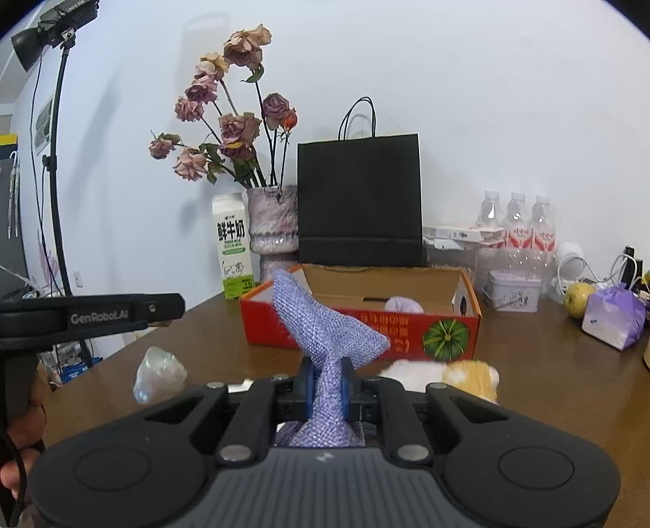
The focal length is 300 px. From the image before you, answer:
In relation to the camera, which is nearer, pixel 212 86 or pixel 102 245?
pixel 212 86

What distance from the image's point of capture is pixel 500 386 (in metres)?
0.294

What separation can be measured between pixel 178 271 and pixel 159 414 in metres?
0.948

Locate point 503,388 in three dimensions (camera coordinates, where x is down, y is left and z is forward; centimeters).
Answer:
(10.9, -20.1, 28.9)

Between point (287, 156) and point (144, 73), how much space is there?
0.733m

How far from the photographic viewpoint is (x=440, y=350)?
345 millimetres

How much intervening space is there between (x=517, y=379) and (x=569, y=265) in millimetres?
370

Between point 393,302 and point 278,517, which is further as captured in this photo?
point 393,302

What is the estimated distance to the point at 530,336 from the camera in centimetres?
39.2

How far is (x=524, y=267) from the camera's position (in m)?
0.535

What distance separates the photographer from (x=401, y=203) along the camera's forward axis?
1.721 feet

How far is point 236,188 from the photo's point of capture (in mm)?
751

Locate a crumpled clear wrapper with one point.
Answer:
(159,374)

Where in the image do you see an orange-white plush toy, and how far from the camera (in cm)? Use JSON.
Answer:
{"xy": [451, 376], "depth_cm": 24.3}

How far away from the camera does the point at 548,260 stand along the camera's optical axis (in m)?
0.512

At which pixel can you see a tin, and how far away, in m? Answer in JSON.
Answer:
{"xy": [514, 291], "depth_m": 0.480}

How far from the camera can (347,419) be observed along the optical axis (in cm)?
9.3

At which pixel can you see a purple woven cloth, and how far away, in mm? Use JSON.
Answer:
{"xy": [325, 325], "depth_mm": 142}

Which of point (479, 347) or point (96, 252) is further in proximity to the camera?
point (96, 252)

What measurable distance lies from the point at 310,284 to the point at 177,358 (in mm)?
312

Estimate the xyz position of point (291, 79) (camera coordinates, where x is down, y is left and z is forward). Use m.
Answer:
(-0.529, 0.086, 0.611)
